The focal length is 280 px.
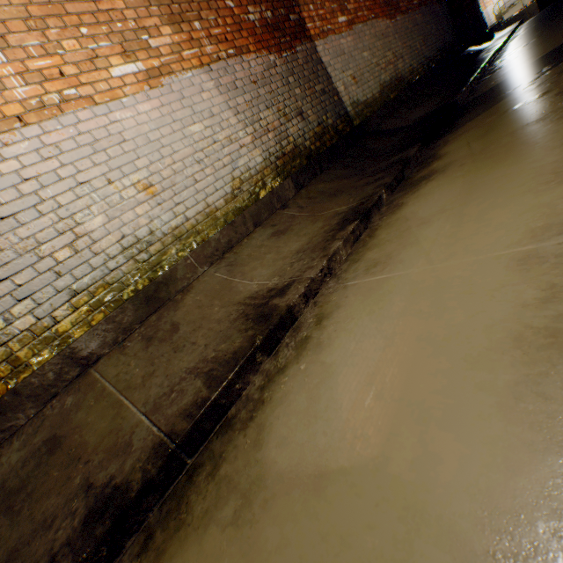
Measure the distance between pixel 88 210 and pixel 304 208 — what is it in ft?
7.27

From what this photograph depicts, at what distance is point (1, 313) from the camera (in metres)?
2.04

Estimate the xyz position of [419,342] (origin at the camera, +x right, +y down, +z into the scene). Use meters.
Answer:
(0.51, 0.23, 1.04)

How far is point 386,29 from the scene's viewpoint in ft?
22.6

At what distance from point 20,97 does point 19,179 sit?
699 millimetres

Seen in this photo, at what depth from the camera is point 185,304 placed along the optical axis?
2.50 metres

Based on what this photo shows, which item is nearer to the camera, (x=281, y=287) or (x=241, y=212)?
(x=281, y=287)

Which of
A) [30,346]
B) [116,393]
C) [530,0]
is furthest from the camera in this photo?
[530,0]

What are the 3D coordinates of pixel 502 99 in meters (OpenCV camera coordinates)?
(2.53, -2.08, 3.22)

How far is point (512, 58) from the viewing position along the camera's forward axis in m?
5.32

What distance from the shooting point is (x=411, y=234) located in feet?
5.98

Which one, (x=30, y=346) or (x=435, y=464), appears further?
(x=30, y=346)

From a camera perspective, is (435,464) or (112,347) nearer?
(435,464)

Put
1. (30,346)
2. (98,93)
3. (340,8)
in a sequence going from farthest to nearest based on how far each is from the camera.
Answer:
(340,8), (98,93), (30,346)

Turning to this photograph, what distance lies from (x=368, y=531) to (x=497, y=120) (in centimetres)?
350

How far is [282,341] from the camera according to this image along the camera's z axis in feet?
5.57

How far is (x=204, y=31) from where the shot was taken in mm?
3506

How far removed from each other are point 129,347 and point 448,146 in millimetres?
3666

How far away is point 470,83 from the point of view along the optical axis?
5.25m

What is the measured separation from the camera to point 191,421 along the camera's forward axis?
1.33m

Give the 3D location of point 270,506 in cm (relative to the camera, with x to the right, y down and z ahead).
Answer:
(-3, 70, 87)

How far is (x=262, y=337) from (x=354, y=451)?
2.85 ft

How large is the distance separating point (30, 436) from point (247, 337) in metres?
1.55
